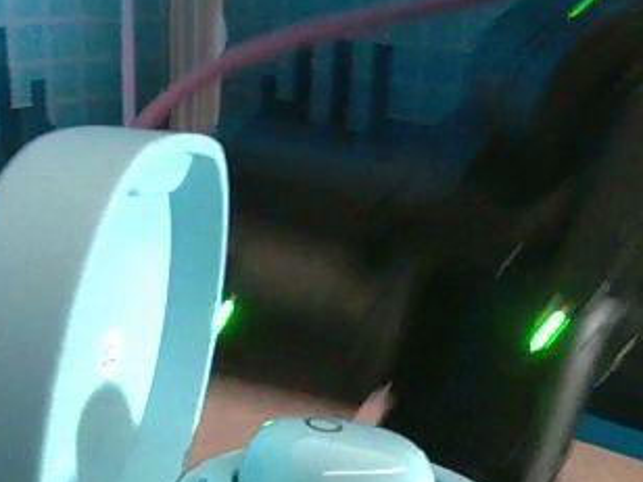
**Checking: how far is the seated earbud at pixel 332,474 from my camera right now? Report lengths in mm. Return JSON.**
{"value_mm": 79}

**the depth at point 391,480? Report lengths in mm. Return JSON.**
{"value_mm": 79}

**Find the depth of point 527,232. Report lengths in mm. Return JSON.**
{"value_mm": 185}

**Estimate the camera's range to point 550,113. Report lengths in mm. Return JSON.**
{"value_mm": 181}

